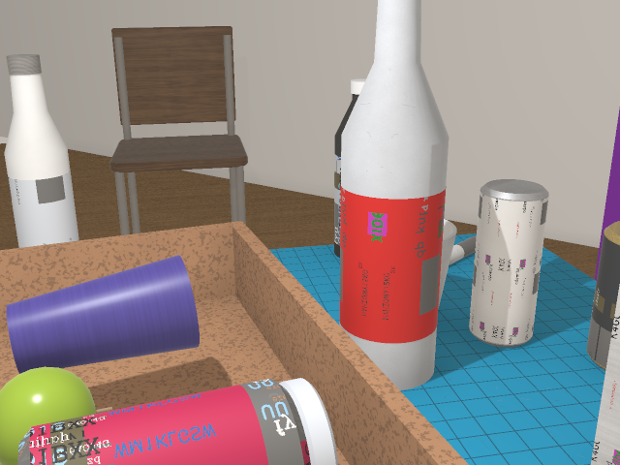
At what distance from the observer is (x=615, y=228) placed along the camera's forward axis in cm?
51.9

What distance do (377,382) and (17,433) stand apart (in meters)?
0.204

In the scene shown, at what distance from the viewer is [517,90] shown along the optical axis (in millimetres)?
2667

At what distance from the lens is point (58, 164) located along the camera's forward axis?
2.160 feet

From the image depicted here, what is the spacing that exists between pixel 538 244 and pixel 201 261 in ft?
0.990

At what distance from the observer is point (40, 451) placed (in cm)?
31.3

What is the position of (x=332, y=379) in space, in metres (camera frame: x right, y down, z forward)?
(0.015, 0.094, 0.429)

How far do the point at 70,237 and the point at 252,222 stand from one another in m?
2.295

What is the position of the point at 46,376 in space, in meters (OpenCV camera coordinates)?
(-0.157, 0.086, 0.395)

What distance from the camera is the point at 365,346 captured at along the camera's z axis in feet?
1.635

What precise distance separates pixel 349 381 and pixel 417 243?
11.7cm

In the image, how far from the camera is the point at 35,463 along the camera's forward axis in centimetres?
30.7

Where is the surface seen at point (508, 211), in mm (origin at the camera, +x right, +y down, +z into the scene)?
(154, -16, 526)

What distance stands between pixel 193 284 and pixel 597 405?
0.362 m

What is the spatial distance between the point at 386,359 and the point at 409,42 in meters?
0.226

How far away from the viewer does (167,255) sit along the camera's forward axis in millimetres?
622

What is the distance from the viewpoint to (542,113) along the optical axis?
263.8 cm

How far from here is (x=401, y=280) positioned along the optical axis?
475 mm
